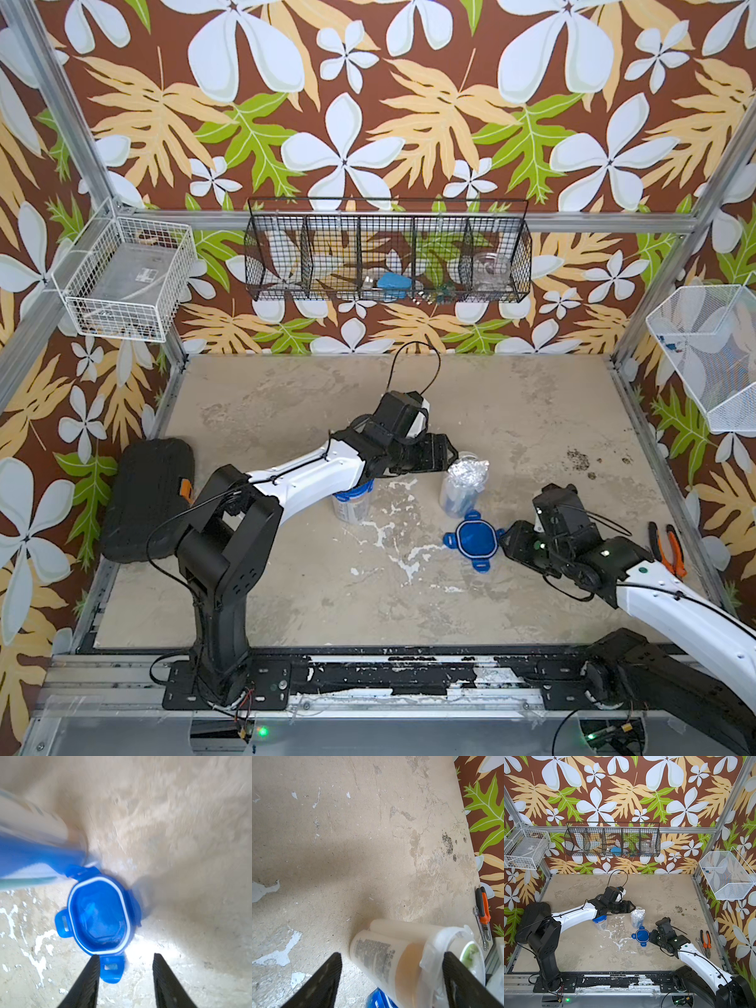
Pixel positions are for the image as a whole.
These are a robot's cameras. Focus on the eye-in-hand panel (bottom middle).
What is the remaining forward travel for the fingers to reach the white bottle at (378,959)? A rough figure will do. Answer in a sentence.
Projected onto the approach axis, the distance from the fingertips to the white bottle at (378,959) comes to 1 in.
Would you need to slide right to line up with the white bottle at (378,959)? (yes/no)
no
